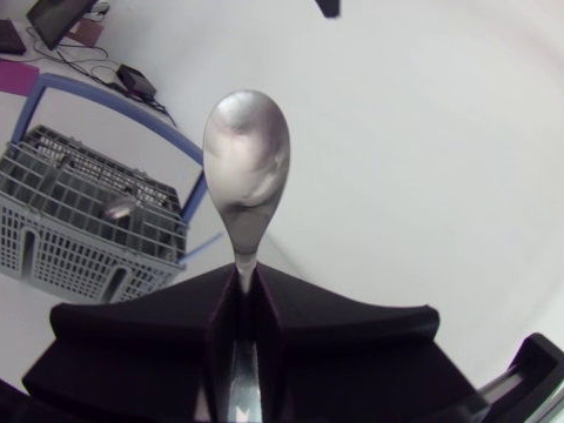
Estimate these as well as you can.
The surface at [411, 288] and the surface at [126, 273] sit about 0.636 meters from each other.
The range from the camera to the surface at [126, 273] is 0.228 meters.
Straight-line distance, the surface at [163, 135] to the surface at [308, 45]: 0.708 meters.
